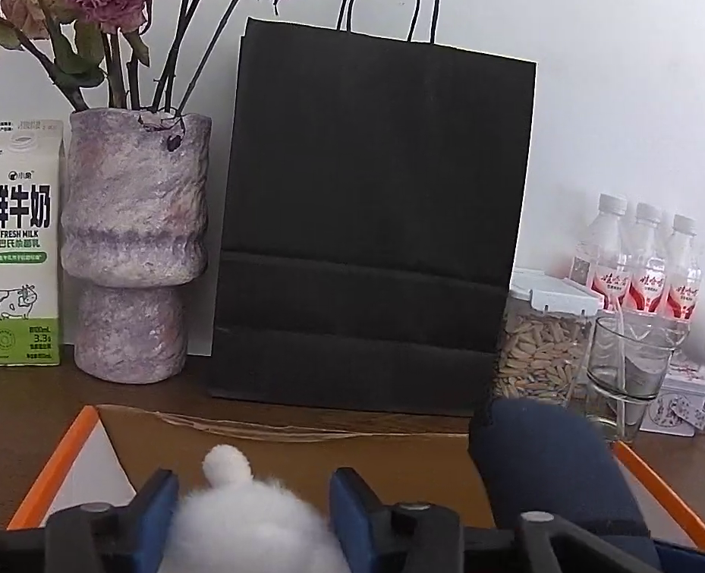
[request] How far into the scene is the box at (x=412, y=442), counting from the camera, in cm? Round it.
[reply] I'd say 31 cm.
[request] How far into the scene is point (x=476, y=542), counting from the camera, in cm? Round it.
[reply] I'd say 10 cm.
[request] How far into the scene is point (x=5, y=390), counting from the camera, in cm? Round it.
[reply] I'd say 42 cm.
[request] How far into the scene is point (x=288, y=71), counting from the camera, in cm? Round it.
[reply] I'd say 45 cm.
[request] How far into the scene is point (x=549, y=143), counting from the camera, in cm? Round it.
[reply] I'd say 59 cm.
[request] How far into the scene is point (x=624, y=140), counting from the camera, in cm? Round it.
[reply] I'd say 60 cm.
